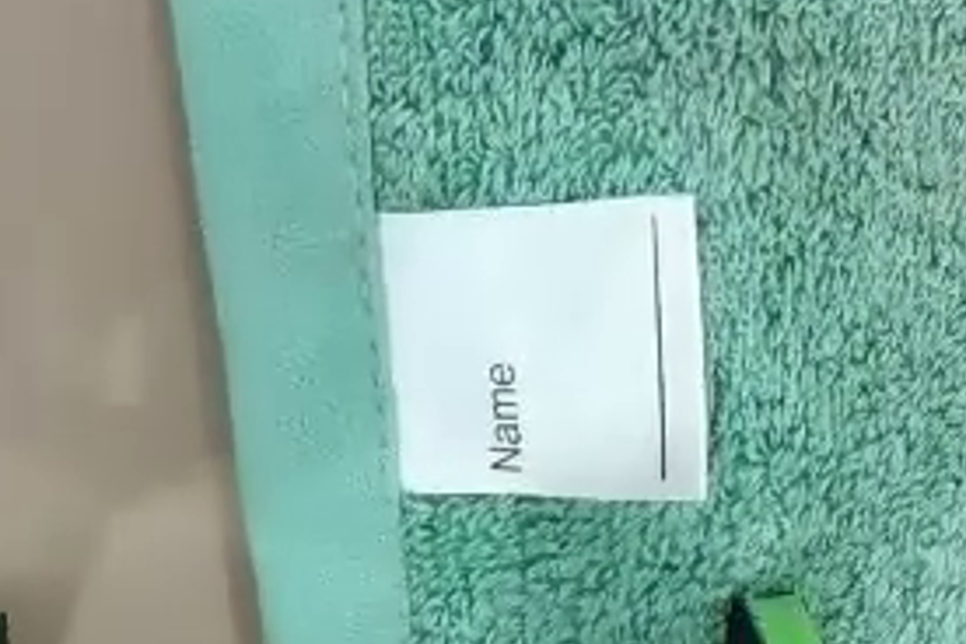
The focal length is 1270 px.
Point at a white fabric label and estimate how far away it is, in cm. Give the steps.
Pixel: (547, 362)
Endpoints: (392, 367), (703, 345)
Span in the image = √((703 - 392)² + (367 - 345)²) = 312 px
True span ≈ 3.3 cm
Depth = focal length · true span / span in the image = 1270 · 3.3 / 312 = 13.4 cm
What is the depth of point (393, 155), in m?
0.124
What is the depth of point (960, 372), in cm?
13.2
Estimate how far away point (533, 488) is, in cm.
13.7
